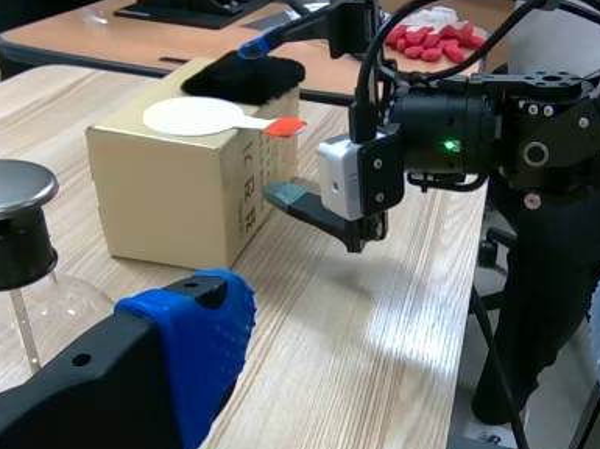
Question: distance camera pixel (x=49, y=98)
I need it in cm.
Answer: 75.5

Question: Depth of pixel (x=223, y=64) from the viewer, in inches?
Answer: 20.8

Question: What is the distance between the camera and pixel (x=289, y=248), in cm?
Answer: 50.0

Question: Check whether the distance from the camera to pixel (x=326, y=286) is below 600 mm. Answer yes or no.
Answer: Yes

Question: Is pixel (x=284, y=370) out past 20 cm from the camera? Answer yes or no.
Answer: Yes

